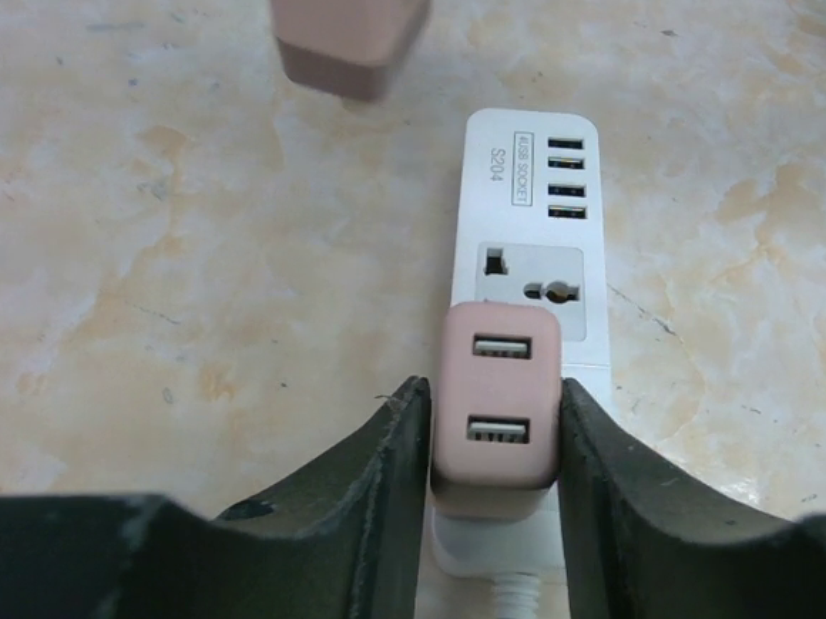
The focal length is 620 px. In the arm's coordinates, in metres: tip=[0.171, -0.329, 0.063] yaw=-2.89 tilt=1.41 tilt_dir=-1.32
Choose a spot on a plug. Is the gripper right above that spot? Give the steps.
Plug: at (496, 458)
Spot straight below the gripper: (491, 392)
Gap right in the picture ≈ 0.000 m
Gap up in the picture ≈ -0.023 m
Picture right, in the arm's axes = (cos(yaw), sin(yaw)) = (cos(-2.89), sin(-2.89)) = (-0.969, -0.249)
Picture up, in the arm's axes = (-sin(yaw), cos(yaw)) = (0.249, -0.969)
Move = gap right · picture right + gap up · picture up = 0.000 · (-0.969, -0.249) + (-0.023) · (0.249, -0.969) = (-0.006, 0.022) m
Target = tip + move = (0.171, -0.329) + (-0.006, 0.022) = (0.165, -0.307) m
Distance to move = √((-0.006)² + 0.022²) = 0.023 m
Lined up (within 0.02 m)? 0.023 ≥ 0.02, so no
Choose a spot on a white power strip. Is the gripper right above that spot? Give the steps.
White power strip: at (529, 224)
Spot straight below the gripper: (491, 392)
Gap right in the picture ≈ 0.012 m
Gap up in the picture ≈ 0.068 m
Picture right, in the arm's axes = (cos(yaw), sin(yaw)) = (cos(-2.89), sin(-2.89)) = (-0.969, -0.249)
Picture up, in the arm's axes = (-sin(yaw), cos(yaw)) = (0.249, -0.969)
Move = gap right · picture right + gap up · picture up = 0.012 · (-0.969, -0.249) + 0.068 · (0.249, -0.969) = (0.005, -0.069) m
Target = tip + move = (0.171, -0.329) + (0.005, -0.069) = (0.176, -0.398) m
Distance to move = √(0.005² + (-0.069)²) = 0.069 m
Lined up (within 0.02 m)? 0.069 ≥ 0.02, so no
